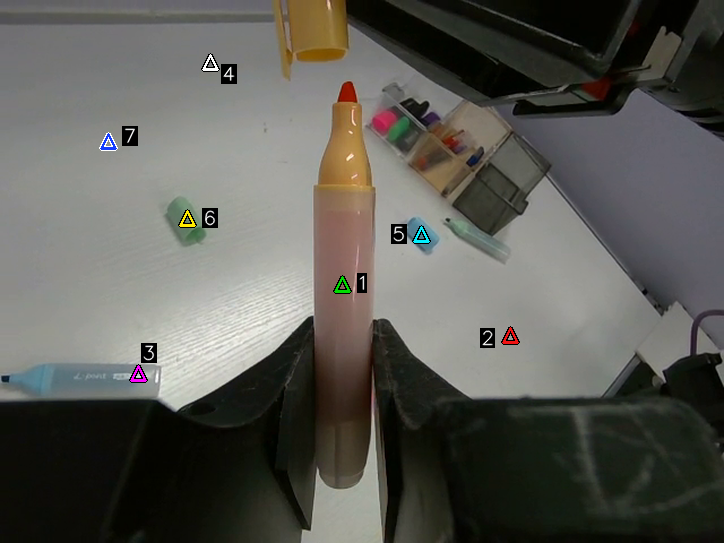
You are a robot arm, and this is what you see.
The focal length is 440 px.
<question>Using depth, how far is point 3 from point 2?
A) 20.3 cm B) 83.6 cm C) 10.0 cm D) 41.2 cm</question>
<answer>D</answer>
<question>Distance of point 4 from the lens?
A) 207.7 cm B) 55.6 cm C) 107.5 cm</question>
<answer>B</answer>
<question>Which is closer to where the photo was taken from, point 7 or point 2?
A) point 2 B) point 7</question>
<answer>B</answer>
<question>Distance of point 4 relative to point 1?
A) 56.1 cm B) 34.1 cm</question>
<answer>A</answer>
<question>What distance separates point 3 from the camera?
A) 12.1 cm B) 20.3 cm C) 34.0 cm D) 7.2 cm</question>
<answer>C</answer>
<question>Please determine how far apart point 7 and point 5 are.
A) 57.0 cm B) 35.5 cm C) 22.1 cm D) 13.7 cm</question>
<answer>B</answer>
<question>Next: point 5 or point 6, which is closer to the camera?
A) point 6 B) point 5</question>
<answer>A</answer>
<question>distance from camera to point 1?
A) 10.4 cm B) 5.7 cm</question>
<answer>A</answer>
